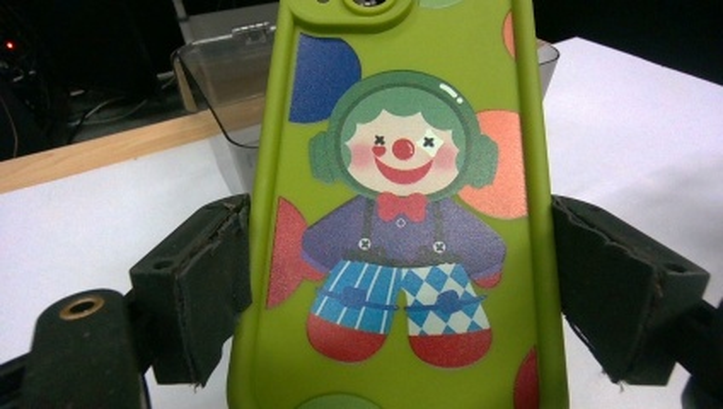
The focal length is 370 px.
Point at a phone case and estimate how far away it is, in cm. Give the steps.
Location: (399, 317)
Opposite edges: (253, 204), (549, 204)
Apparent size = 549 - 253 = 296 px
True size ≈ 7.1 cm
Depth = focal length × true size / apparent size = 370 × 7.1 / 296 = 8.9 cm
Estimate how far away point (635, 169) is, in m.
0.315
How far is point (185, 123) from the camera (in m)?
0.412
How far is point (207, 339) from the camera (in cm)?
6.9
